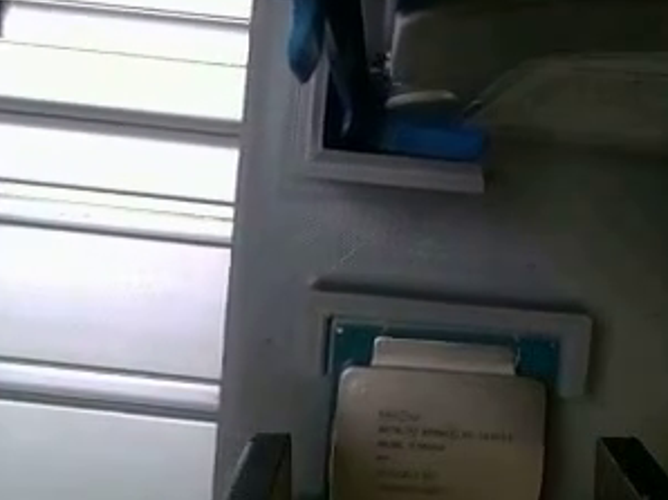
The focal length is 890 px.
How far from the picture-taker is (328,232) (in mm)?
185

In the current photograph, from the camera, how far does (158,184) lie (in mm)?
193

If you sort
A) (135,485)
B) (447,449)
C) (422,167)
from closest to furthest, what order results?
(422,167) → (447,449) → (135,485)

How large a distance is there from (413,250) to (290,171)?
0.100 ft

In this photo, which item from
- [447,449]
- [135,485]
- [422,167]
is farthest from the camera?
[135,485]

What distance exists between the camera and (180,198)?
0.193 meters

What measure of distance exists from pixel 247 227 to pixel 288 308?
0.019 meters

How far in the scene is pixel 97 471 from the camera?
20.1cm

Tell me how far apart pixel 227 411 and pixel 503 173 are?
0.253ft

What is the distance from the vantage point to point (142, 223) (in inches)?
7.66

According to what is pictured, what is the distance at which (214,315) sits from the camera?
0.194 m

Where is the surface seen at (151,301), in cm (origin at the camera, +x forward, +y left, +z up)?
(19.5, 4.0, -1.1)

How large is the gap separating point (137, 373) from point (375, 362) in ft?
0.184

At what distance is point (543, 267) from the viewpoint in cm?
18.4

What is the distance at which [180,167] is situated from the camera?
192 millimetres

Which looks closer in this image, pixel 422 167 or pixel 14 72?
pixel 422 167

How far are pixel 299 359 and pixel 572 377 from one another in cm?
5.6

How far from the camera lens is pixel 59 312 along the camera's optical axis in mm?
197

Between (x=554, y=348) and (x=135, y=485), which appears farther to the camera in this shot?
(x=135, y=485)

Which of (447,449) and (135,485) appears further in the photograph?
(135,485)

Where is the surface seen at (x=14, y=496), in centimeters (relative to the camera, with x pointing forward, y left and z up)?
(20.2, 7.1, -5.5)

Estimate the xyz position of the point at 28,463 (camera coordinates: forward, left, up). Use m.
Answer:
(0.201, 0.068, -0.047)
